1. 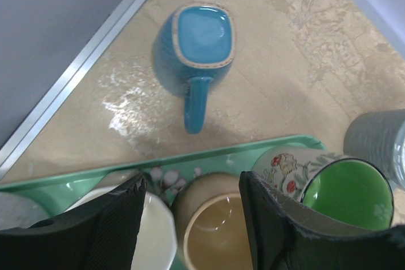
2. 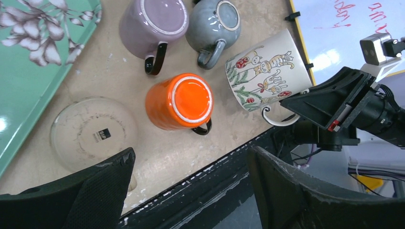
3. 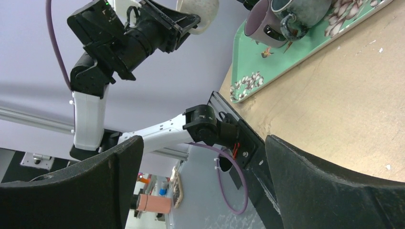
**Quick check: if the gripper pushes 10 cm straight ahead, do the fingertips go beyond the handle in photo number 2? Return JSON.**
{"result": false}

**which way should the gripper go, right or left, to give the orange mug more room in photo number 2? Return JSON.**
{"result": "right"}

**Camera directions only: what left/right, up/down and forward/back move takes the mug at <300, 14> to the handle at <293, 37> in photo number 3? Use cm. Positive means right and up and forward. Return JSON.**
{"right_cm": -1.0, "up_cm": -4.1, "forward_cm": 0.9}

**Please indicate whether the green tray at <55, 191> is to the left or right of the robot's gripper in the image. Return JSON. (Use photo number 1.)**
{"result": "left"}

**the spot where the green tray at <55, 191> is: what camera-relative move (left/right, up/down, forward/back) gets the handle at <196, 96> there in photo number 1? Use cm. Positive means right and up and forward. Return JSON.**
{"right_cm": -15.4, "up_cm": -9.3, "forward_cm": 5.2}

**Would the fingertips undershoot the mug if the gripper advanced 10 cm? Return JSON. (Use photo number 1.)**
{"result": false}

